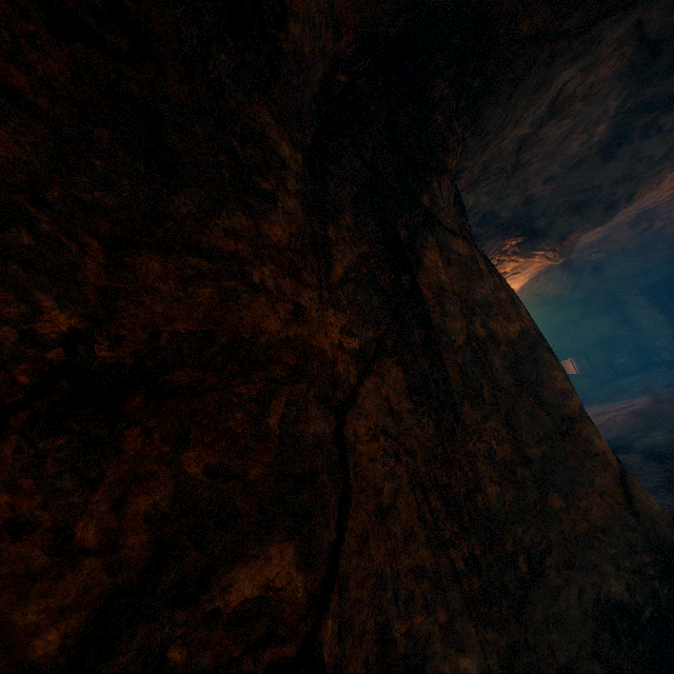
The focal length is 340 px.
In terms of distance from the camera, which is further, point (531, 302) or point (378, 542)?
point (531, 302)

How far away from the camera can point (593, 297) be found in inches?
811

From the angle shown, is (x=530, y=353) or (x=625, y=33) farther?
(x=625, y=33)

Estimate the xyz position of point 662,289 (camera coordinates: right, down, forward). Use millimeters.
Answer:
(18664, -2744, 19297)

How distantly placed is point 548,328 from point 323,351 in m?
25.0

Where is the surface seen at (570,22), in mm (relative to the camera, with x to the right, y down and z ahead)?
(1931, -2602, 2789)

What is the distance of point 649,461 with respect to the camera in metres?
5.36

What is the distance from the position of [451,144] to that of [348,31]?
1336 millimetres

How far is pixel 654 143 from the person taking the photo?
6105 mm

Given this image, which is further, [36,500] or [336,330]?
[336,330]

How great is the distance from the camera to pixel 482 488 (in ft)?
7.61

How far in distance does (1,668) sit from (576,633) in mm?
2871

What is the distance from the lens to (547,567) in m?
2.25

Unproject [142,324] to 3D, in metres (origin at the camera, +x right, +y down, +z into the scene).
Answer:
(-0.62, -0.04, 1.08)

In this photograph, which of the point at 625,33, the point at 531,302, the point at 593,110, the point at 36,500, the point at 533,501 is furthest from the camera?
the point at 531,302

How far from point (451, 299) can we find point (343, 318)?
1210 millimetres

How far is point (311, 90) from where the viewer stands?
1921 mm

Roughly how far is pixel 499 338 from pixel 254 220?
7.95ft

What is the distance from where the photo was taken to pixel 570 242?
29.9 ft

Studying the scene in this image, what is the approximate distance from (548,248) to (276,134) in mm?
8919

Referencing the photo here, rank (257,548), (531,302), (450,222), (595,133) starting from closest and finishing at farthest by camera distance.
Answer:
(257,548)
(450,222)
(595,133)
(531,302)

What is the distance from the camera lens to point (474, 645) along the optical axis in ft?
6.08

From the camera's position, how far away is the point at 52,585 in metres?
0.78
